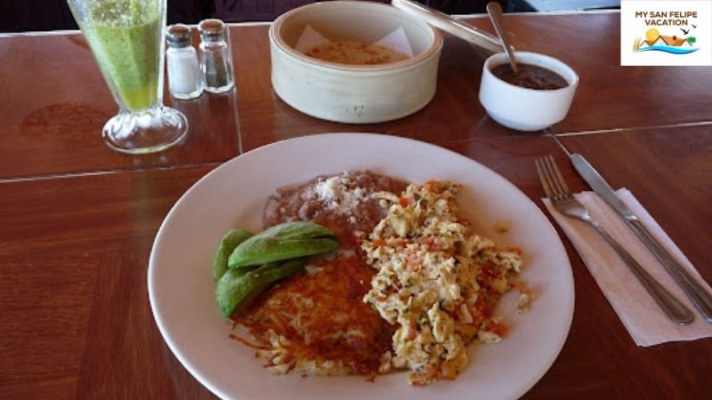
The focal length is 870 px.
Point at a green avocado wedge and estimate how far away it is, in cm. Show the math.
Location: (283, 244)
Edge pixels: (228, 259), (333, 233)
Size in the image = √((333 − 228)² + (259 − 233)²) = 108 px
Real size ≈ 7.4 cm
Depth = focal length × real size / size in the image = 870 × 7.4 / 108 = 59.6 cm
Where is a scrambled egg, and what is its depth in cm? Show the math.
Location: (434, 282)
Edge pixels: (425, 184), (445, 378)
Size in the image = √((445 − 425)² + (378 − 184)²) = 195 px
Real size ≈ 13.2 cm
Depth = focal length × real size / size in the image = 870 × 13.2 / 195 = 58.9 cm
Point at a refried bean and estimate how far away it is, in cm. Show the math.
Location: (334, 203)
Edge pixels: (264, 210), (407, 185)
Size in the image = √((407 − 264)² + (210 − 185)²) = 145 px
Real size ≈ 10.9 cm
Depth = focal length × real size / size in the image = 870 × 10.9 / 145 = 65.4 cm
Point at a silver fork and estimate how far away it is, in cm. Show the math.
Location: (582, 214)
Edge pixels: (536, 161), (689, 323)
Size in the image = √((689 − 536)² + (323 − 161)²) = 223 px
Real size ≈ 17.6 cm
Depth = focal length × real size / size in the image = 870 × 17.6 / 223 = 68.7 cm
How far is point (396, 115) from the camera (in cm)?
79.2
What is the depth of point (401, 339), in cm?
56.6
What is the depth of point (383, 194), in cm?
66.7
